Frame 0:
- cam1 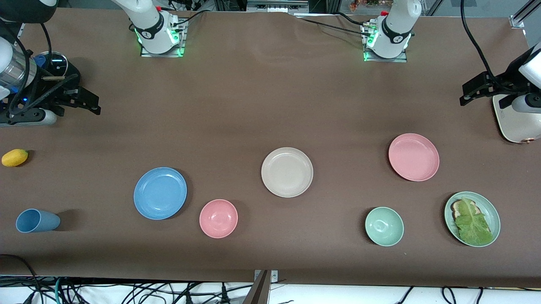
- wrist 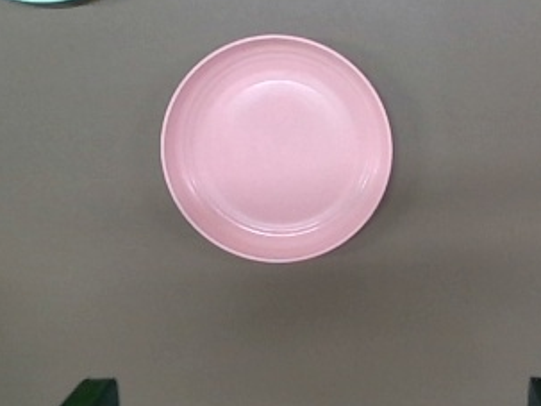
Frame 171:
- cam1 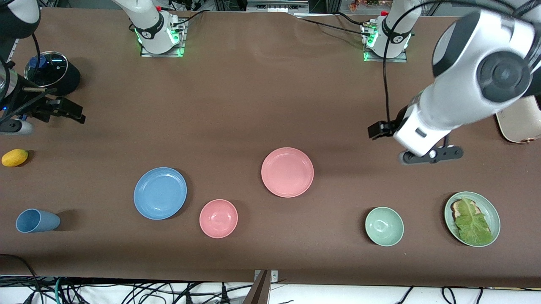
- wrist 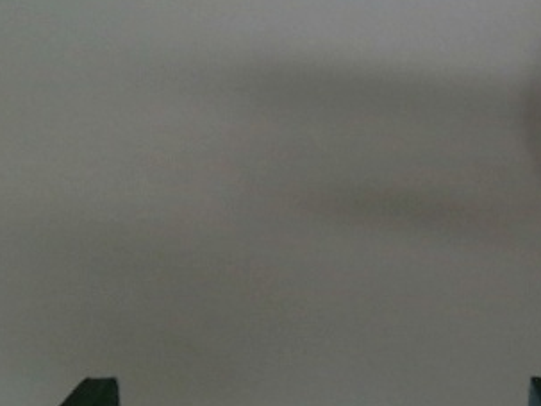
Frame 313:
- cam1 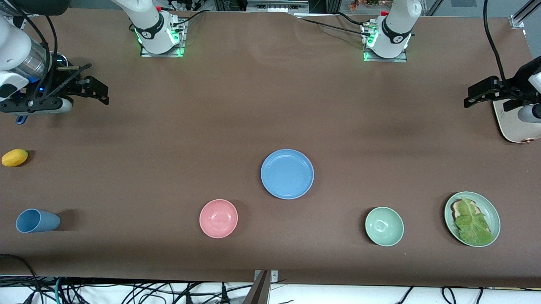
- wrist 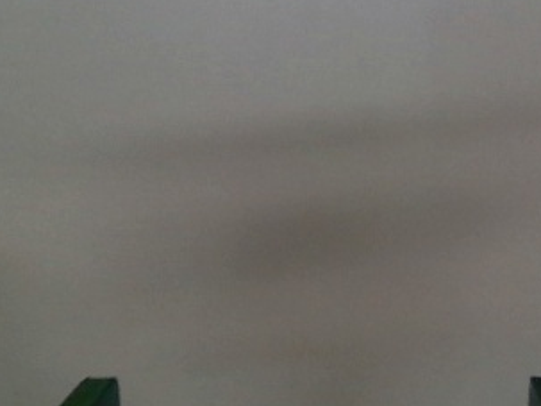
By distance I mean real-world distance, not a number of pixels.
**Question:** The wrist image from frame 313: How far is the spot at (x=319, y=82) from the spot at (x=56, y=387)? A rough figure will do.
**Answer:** around 0.40 metres

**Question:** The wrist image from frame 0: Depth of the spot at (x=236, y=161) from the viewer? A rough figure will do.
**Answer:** around 0.63 metres

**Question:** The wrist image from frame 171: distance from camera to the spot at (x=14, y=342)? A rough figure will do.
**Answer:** around 0.64 metres

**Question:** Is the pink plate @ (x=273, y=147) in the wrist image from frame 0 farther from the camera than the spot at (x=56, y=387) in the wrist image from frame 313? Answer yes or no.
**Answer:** no

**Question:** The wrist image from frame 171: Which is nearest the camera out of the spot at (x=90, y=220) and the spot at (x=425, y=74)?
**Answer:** the spot at (x=425, y=74)

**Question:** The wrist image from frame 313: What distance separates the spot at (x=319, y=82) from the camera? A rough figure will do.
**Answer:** around 0.61 metres

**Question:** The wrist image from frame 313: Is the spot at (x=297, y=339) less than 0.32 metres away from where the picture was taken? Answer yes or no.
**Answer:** no

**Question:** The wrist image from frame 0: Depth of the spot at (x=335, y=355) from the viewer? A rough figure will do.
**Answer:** around 0.66 metres

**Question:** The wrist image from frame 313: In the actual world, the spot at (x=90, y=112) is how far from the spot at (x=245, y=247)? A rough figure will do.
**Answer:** around 0.19 metres

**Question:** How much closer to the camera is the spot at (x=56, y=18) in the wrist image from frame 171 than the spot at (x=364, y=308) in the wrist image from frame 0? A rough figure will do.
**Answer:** 0.11 metres

